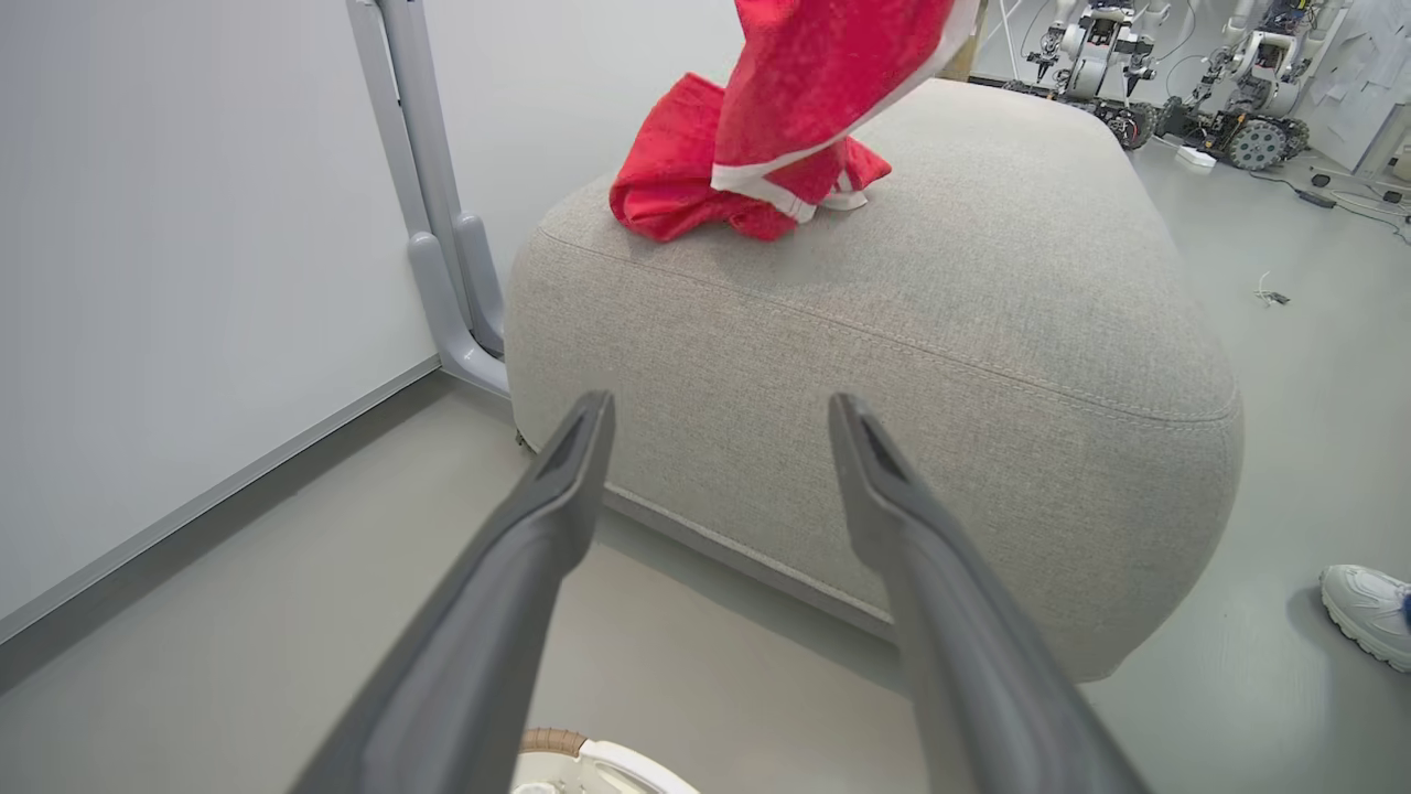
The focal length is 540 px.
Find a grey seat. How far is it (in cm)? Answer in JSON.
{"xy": [937, 332], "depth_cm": 32.9}
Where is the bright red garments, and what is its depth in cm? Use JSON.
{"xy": [761, 145], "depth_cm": 29.9}
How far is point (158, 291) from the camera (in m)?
0.417
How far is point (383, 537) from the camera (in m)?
0.558
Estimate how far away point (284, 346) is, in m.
0.523
